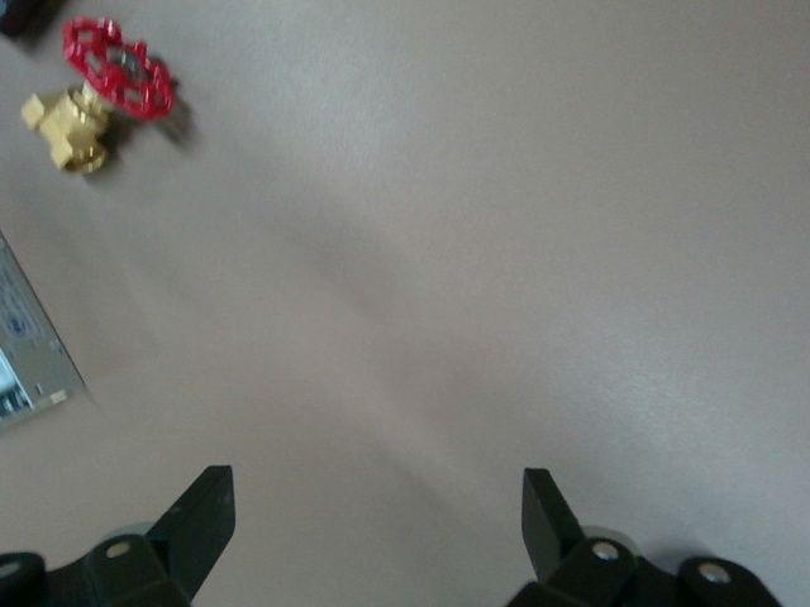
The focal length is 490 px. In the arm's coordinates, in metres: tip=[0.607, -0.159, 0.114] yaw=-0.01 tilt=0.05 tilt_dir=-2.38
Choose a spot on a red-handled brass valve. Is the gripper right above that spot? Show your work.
Red-handled brass valve: pixel (108, 81)
Where the gripper would land: (398, 391)
Gap right in the image ≈ -0.128 m
Gap up in the image ≈ 0.160 m
Image right, in the arm's axes = (cos(yaw), sin(yaw)) = (cos(-0.01), sin(-0.01)) = (1.000, -0.010)
Image up, in the arm's axes = (-sin(yaw), cos(yaw)) = (0.010, 1.000)
Move = gap right × image right + gap up × image up = -0.128 × (1.000, -0.010) + 0.160 × (0.010, 1.000) = (-0.126, 0.161) m
Target = tip + move = (0.607, -0.159) + (-0.126, 0.161) = (0.481, 0.002) m
Distance to move = √((-0.126)² + 0.161²) = 0.204 m
Lined up (within 0.02 m)? 0.204 ≥ 0.02, so no
